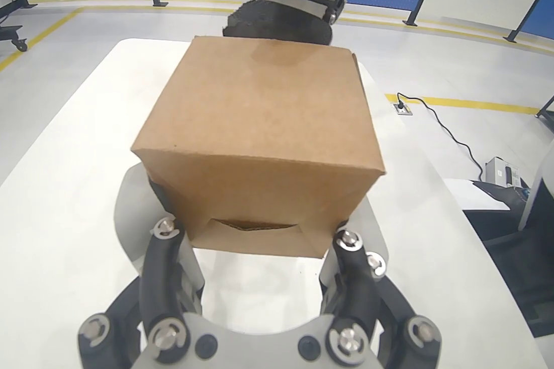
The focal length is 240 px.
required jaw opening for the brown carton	8 cm.
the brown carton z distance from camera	8 cm.
